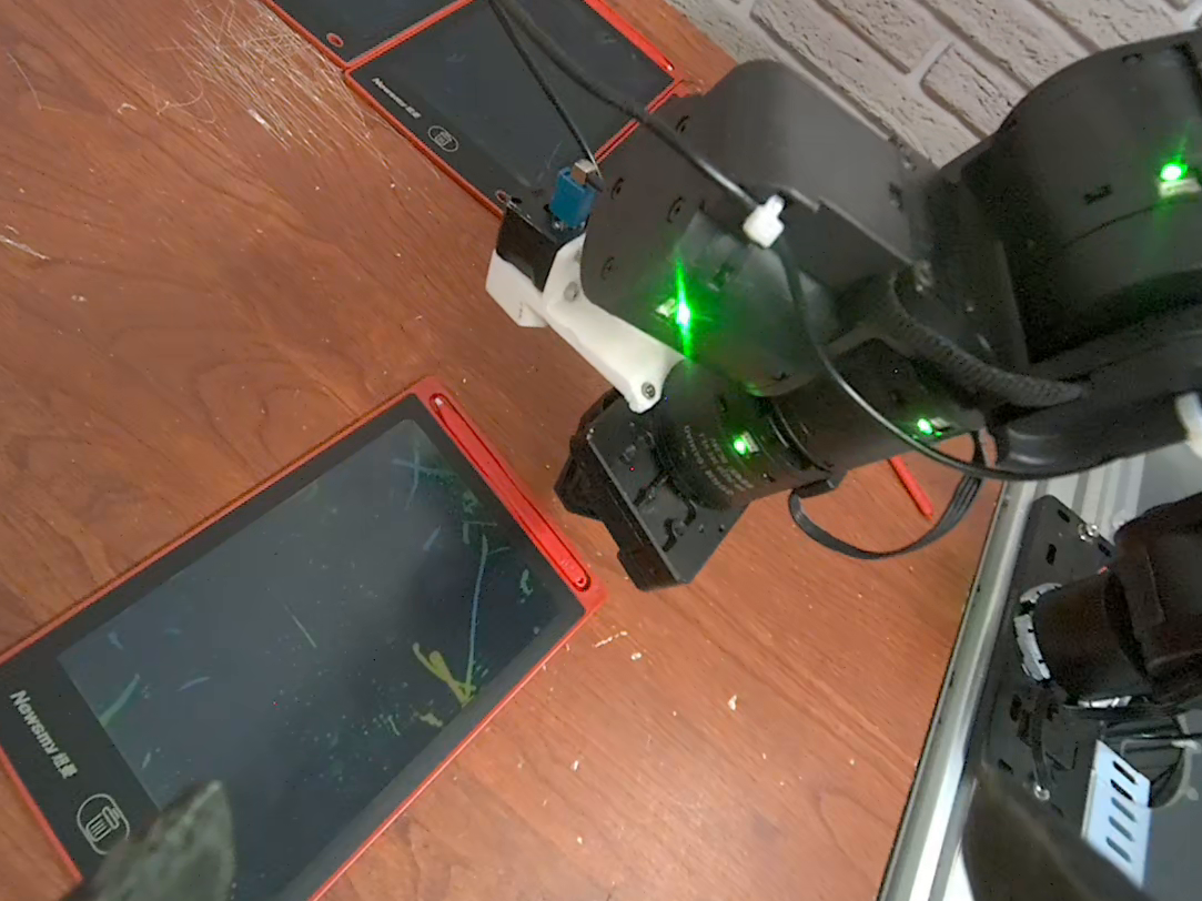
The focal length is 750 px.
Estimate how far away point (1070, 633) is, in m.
0.414
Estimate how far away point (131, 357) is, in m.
0.347
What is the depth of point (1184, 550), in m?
0.361
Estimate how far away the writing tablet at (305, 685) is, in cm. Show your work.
Actual size ≈ 14.2 cm
Opposite edges: (186, 535), (402, 808)
Size in pixels = √((402 − 186)² + (808 − 535)²) = 348 px
Distance = focal length × actual size ÷ size in pixels = 750 × 14.2 ÷ 348 = 30.6 cm
